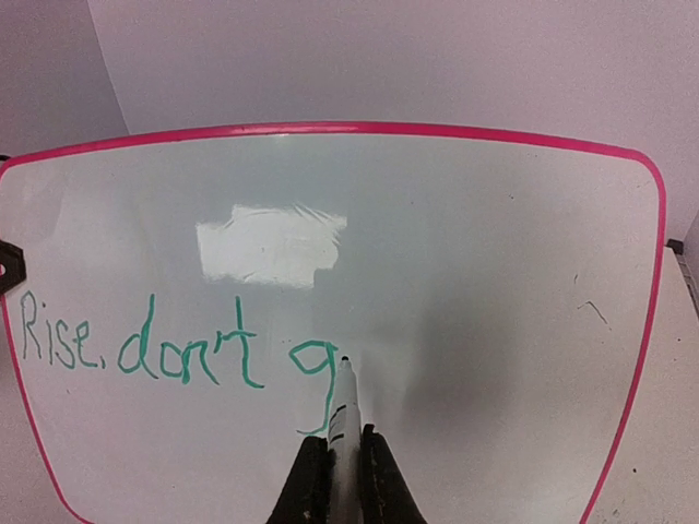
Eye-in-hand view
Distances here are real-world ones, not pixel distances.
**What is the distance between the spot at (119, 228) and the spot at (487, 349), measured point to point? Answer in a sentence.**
The spot at (119, 228) and the spot at (487, 349) sit about 19.4 centimetres from each other.

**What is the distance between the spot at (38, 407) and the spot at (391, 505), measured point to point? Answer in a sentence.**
The spot at (38, 407) and the spot at (391, 505) sit about 27.5 centimetres from each other.

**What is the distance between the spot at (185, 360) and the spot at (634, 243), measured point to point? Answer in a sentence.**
The spot at (185, 360) and the spot at (634, 243) sit about 24.0 centimetres from each other.

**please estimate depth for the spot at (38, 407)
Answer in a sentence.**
The range from the camera to the spot at (38, 407) is 20.1 centimetres.

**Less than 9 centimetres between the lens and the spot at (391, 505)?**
Yes.

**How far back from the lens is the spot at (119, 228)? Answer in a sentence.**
The distance from the camera to the spot at (119, 228) is 17.3 centimetres.

